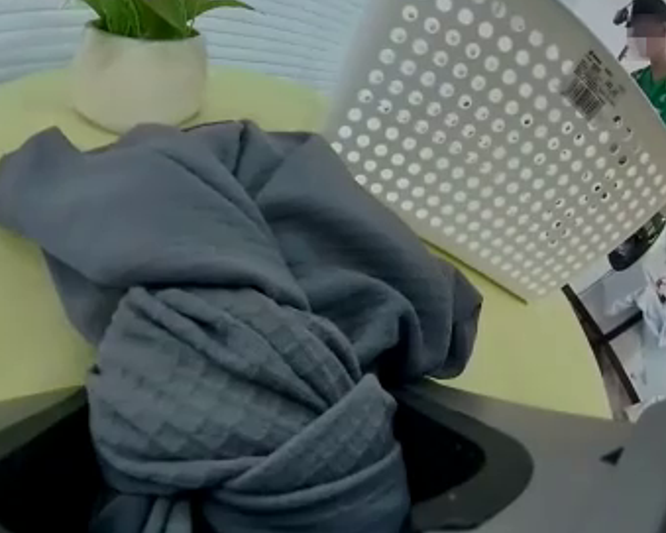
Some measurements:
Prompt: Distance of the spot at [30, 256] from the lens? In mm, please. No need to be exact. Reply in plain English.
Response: Depth: 105 mm.

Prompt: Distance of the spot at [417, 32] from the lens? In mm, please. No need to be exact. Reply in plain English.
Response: Depth: 174 mm.

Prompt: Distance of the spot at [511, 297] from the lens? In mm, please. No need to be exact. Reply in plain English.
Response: Depth: 336 mm.

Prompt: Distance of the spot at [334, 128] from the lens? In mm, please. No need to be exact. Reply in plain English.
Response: Depth: 228 mm.

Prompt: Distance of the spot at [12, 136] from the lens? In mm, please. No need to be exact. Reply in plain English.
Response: Depth: 134 mm.

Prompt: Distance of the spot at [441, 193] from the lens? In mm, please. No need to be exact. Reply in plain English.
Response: Depth: 261 mm.

